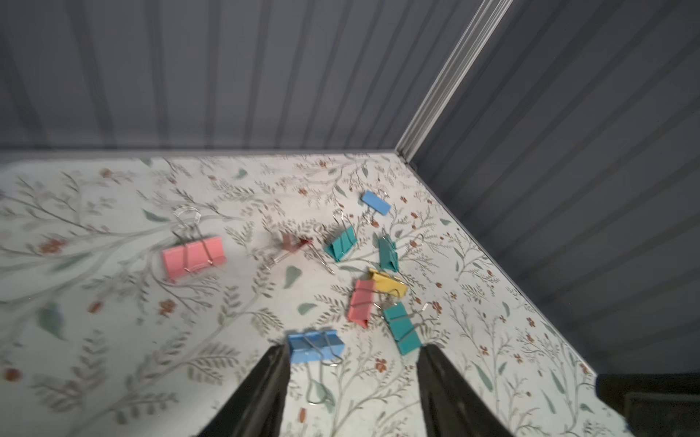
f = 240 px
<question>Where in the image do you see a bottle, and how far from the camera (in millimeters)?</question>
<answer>I don't see any bottle in this image.</answer>
<question>How far is it from the blue clip near x=316, y=346 over to point x=102, y=115?</question>
<answer>approx 348 mm</answer>
<question>In terms of distance from the camera, does point x=232, y=138 exceed the lone pink clip near x=193, y=257? Answer yes or no.</question>
<answer>Yes</answer>
<question>What is the depth value of point x=73, y=40?</question>
<answer>Approximately 236 mm.</answer>
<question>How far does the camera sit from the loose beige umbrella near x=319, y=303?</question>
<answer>I don't see any loose beige umbrella in this image.</answer>
